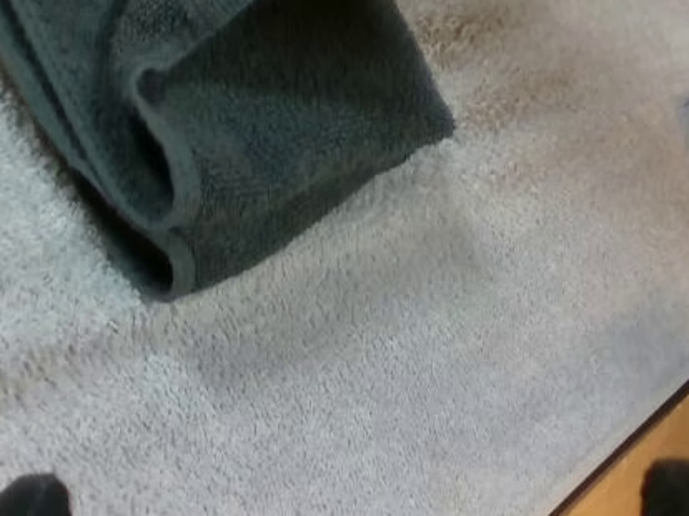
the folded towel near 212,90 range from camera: 12 in
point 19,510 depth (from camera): 3 in
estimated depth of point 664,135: 21 in
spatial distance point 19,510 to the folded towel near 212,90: 9 in
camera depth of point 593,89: 20 in
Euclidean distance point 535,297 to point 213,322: 7 in
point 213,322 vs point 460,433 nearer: Point 213,322
